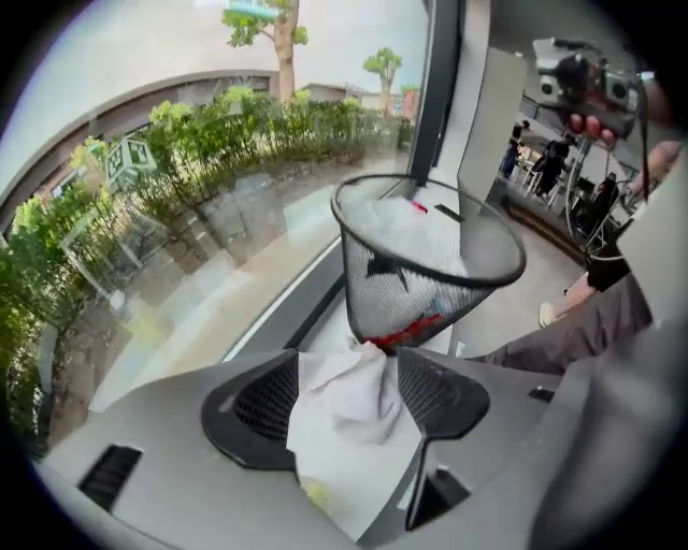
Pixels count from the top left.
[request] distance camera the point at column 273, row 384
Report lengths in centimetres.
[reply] Roughly 6.1 centimetres from the viewpoint.
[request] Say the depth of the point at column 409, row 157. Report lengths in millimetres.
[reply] It's roughly 803 millimetres from the lens.
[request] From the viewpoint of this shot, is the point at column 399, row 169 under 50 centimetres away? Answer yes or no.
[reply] No.
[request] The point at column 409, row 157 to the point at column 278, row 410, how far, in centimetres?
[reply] Somewhere around 113.3 centimetres.
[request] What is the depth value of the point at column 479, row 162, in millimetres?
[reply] The point at column 479, row 162 sits about 1095 millimetres away.
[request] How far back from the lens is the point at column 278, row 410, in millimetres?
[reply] The point at column 278, row 410 sits about 64 millimetres away.
